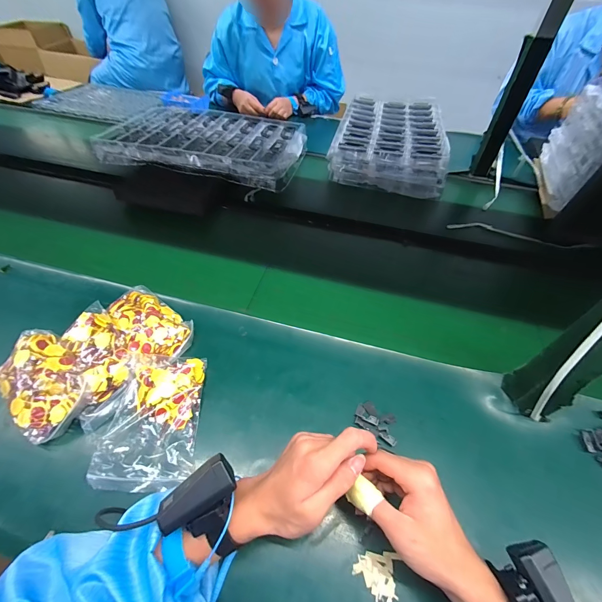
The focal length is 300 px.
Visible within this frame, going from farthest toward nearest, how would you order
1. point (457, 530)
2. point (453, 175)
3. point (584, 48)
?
point (584, 48)
point (453, 175)
point (457, 530)

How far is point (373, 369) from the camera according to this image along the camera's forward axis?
1.489ft

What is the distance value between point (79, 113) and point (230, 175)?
2.248ft

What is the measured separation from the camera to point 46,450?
1.254 feet

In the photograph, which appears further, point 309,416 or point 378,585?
point 309,416

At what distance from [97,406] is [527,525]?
1.810 feet

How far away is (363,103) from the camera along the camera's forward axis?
1.02 m

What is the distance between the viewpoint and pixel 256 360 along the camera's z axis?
465 millimetres

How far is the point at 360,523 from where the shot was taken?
34.2cm

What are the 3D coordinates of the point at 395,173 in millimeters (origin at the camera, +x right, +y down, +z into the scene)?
(240, -324, 772)

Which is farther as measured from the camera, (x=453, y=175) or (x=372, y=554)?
(x=453, y=175)

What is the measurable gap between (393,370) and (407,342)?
0.13 metres

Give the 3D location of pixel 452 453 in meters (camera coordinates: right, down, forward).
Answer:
(0.198, 0.200, 0.399)

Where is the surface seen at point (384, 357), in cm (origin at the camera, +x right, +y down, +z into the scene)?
(12.6, 8.6, 46.2)

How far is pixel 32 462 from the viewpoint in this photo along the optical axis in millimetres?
370

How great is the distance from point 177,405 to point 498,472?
1.394 feet

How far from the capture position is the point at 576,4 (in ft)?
3.08

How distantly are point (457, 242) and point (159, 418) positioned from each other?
708 mm

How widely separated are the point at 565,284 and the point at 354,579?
630 millimetres

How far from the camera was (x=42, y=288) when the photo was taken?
0.54 meters

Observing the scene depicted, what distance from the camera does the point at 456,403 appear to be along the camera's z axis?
1.412 feet

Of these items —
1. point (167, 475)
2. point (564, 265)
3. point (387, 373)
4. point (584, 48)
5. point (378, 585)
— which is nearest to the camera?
point (378, 585)

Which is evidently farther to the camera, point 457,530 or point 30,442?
point 30,442
